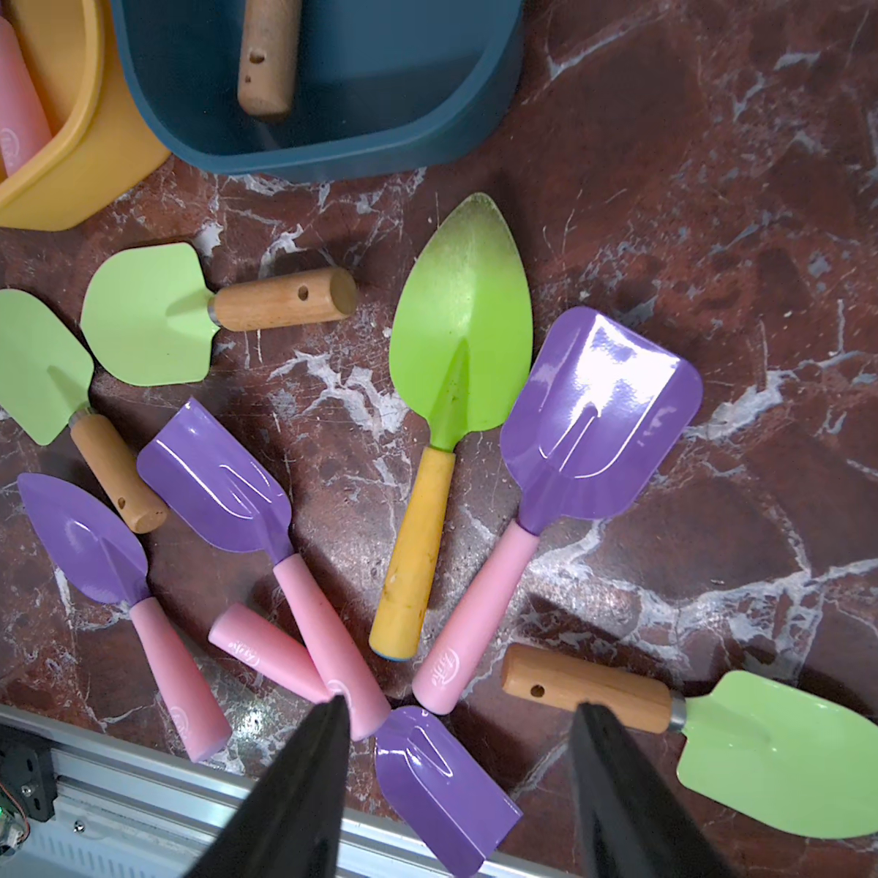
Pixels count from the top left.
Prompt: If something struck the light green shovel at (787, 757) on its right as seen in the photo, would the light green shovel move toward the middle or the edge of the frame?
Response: the middle

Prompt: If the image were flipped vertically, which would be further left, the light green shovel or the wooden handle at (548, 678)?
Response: the wooden handle

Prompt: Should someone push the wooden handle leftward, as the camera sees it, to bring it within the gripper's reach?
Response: yes

